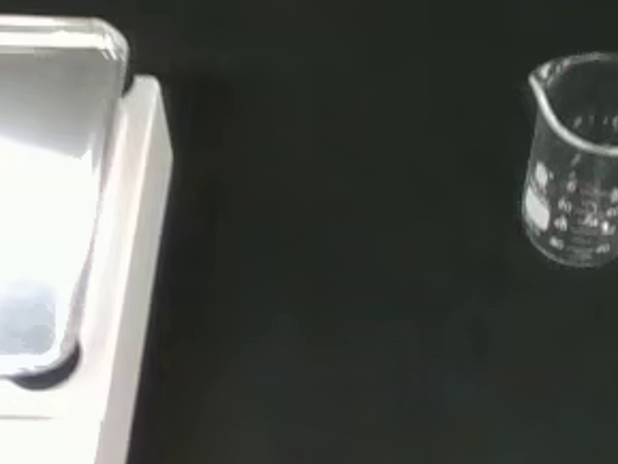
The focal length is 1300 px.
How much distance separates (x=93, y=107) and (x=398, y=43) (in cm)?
17.3

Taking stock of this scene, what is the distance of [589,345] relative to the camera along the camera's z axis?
0.51m

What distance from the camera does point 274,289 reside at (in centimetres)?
52.6

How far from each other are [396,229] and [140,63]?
15.0 cm

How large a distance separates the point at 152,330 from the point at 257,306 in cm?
4.2

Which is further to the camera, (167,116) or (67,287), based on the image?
(167,116)

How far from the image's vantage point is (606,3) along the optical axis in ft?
2.05

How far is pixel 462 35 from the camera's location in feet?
2.01

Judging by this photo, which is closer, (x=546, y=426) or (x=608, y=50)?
(x=546, y=426)

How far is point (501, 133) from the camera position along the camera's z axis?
0.57 meters

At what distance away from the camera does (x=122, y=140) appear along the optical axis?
1.633ft

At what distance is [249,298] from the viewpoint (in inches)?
20.61

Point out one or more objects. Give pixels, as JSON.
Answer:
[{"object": "beaker", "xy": [595, 161]}]

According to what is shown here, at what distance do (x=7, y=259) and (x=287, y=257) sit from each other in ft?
0.41

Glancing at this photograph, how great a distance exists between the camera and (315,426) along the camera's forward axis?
19.26 inches

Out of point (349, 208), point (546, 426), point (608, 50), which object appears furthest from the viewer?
point (608, 50)

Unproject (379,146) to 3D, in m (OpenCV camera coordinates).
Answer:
(0.031, -0.038, 0.571)

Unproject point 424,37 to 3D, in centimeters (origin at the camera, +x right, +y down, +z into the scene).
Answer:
(5.4, -9.2, 61.2)
